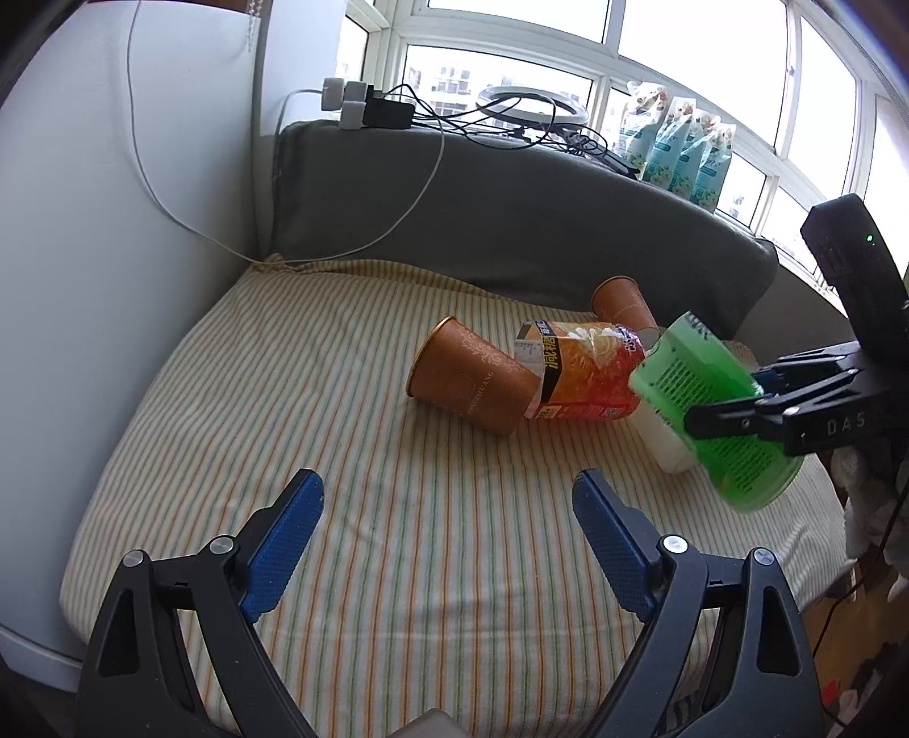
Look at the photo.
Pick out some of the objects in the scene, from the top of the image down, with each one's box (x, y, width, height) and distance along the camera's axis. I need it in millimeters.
1. blue white pouch: [614, 82, 54, 96]; 434 mm
2. black power adapter: [362, 85, 53, 45]; 347 mm
3. white ring light: [477, 86, 112, 41]; 601 mm
4. blue white pouch: [642, 97, 54, 92]; 468 mm
5. blue white pouch: [669, 109, 51, 91]; 436 mm
6. brown paper cup: [591, 276, 69, 74]; 376 mm
7. brown paper cup: [406, 316, 134, 119]; 239 mm
8. orange snack package: [515, 321, 129, 99]; 239 mm

